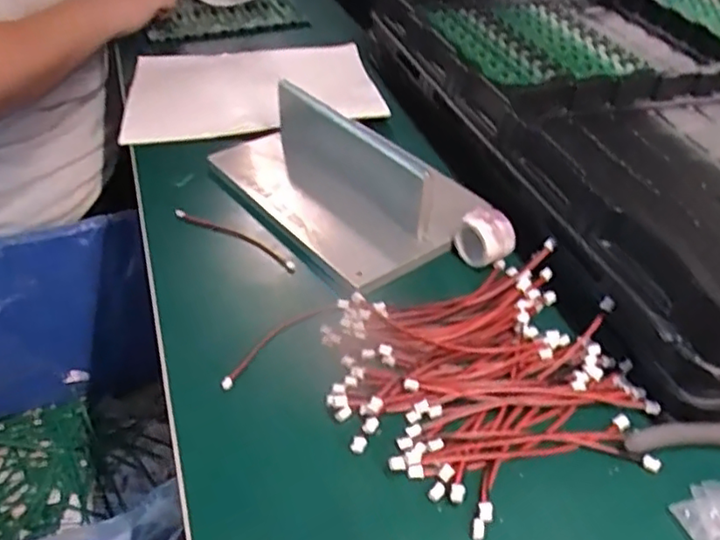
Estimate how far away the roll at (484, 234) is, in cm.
42.8
